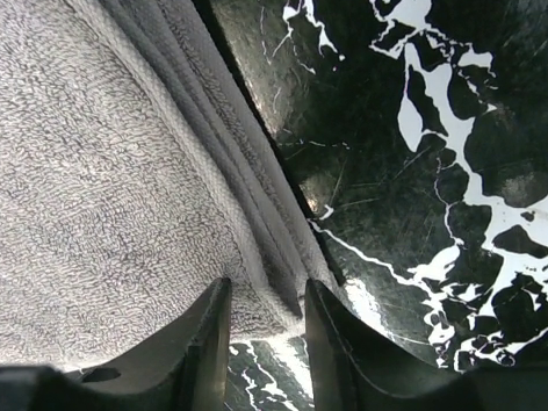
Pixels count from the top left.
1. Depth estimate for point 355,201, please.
14.9 centimeters
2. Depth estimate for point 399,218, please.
14.9 centimeters
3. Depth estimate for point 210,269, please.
15.7 centimeters
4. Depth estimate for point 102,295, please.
17.5 centimeters
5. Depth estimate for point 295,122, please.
13.8 centimeters
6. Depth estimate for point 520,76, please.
11.7 centimeters
